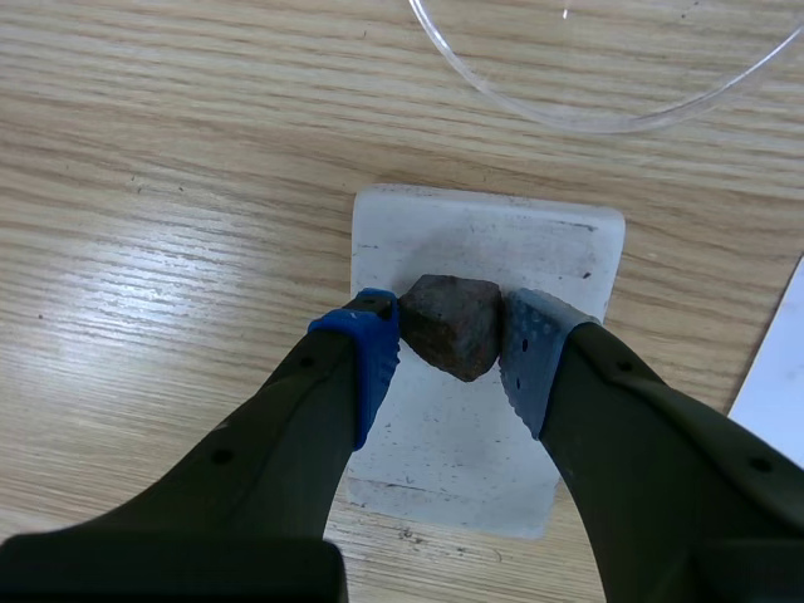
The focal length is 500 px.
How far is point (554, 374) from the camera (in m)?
0.114
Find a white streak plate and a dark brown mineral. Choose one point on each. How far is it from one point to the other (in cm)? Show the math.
White streak plate: at (478, 264), depth ≈ 11.7 cm
Dark brown mineral: at (451, 324), depth ≈ 12.7 cm
Difference across the image ≈ 1.5 cm
Depth difference = 12.7 − 11.7 = 1.0 cm
Distance = √(difference across the image² + depth difference²) = √(1.5² + 1.0²) = 1.8 cm
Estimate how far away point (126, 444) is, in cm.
18.1
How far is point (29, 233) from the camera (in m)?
0.147
